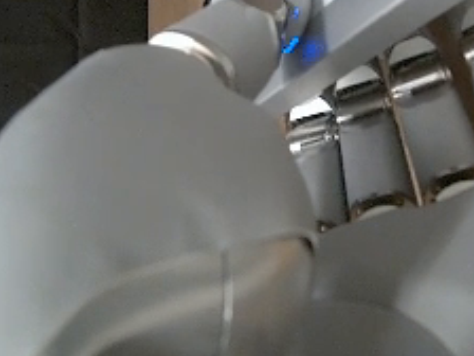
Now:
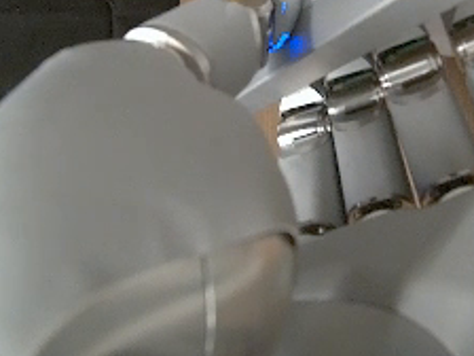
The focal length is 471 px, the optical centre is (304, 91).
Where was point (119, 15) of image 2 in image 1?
[86, 48]
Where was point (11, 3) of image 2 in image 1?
out of view
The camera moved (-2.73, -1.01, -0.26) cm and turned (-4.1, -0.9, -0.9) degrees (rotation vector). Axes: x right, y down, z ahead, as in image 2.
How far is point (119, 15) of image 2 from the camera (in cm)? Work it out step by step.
Match in image 1: (86, 48)
Lens distortion: small, but non-square pixels can throw off triangulation
Depth by eye ≈ 56.0 cm
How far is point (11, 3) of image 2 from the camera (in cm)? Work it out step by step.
Match in image 1: out of view, so can't triangulate
Depth by eye ≈ 50.0 cm
